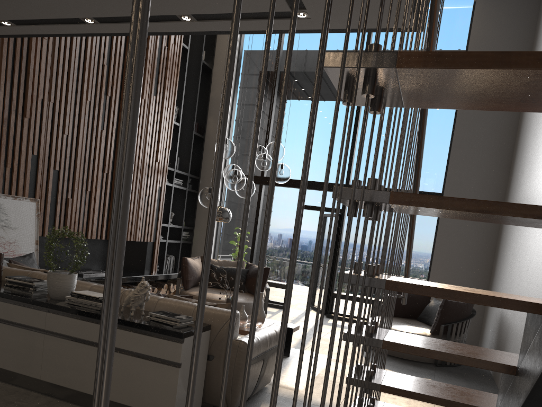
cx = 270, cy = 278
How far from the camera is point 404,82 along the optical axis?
3.00 feet

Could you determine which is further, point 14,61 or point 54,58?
point 54,58

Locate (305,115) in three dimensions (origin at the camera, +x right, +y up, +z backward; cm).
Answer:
(66, 315, -896)

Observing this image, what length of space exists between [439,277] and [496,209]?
24.3 ft

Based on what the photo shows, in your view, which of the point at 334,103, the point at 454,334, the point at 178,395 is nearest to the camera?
the point at 178,395

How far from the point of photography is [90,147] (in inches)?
247

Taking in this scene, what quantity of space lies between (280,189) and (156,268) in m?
2.91

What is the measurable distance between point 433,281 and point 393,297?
6040 millimetres

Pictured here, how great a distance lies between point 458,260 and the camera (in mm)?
7912

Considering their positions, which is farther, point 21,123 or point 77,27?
point 21,123

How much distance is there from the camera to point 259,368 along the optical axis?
3680 mm

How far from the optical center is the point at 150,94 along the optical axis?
728 cm

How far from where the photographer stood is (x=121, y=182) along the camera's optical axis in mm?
268

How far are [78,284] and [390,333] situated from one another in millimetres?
2950

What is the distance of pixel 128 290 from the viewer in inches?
146

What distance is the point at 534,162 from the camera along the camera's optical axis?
547 centimetres

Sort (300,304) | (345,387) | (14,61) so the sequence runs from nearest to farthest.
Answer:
(345,387), (14,61), (300,304)

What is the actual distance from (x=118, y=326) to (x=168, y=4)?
205 centimetres

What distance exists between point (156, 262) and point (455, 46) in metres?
6.41

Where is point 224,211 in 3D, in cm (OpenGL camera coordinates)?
(-66, 96, -657)

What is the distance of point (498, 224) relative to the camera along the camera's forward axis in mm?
7680

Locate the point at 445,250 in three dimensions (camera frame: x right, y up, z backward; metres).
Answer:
(3.01, 0.49, -7.97)

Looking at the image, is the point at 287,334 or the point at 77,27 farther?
the point at 287,334
